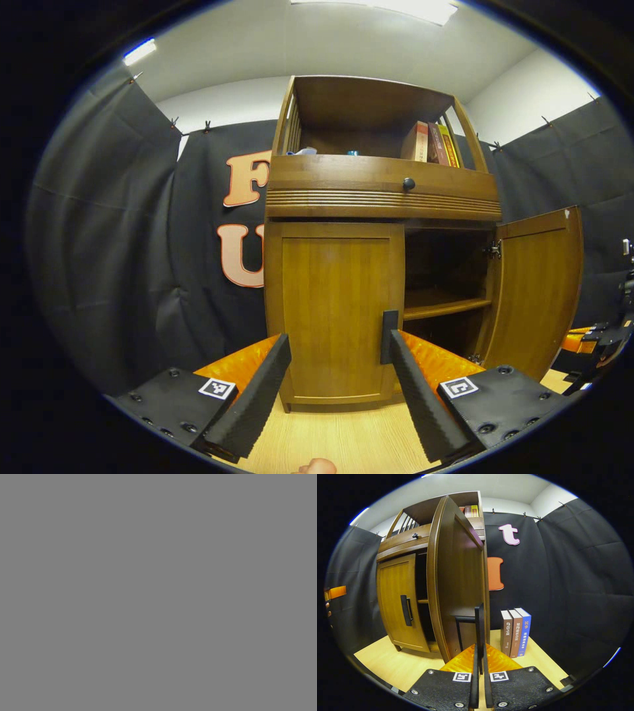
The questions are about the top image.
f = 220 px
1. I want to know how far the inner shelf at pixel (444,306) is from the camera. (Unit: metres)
0.428
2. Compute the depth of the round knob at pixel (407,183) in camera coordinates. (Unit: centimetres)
38.2
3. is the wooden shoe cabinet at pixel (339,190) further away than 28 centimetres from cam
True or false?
True.
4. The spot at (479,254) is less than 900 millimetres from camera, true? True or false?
True.
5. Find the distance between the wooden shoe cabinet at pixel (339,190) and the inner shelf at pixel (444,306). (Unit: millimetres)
402
